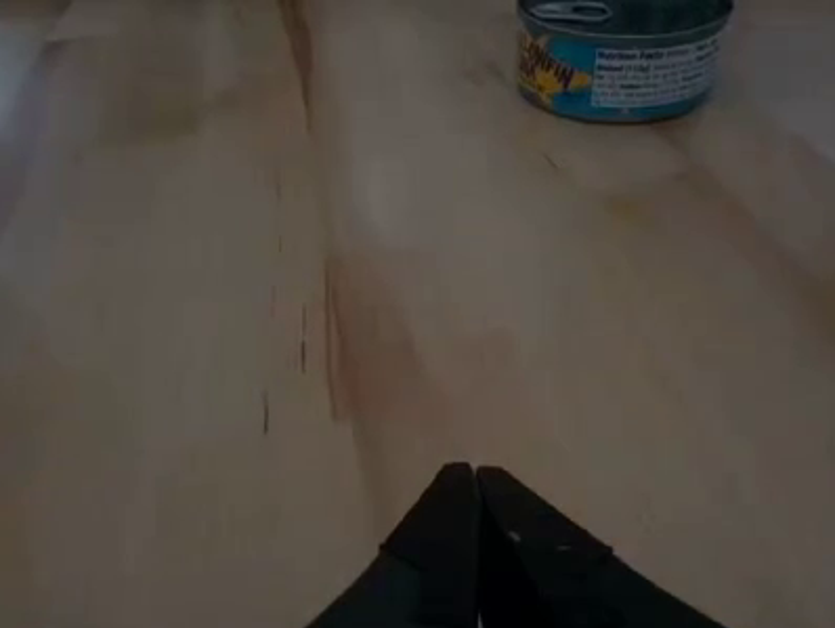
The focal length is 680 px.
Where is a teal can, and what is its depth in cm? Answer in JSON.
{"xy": [624, 51], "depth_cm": 25.1}
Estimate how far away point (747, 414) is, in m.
0.160
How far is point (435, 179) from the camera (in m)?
0.247
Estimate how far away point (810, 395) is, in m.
0.164
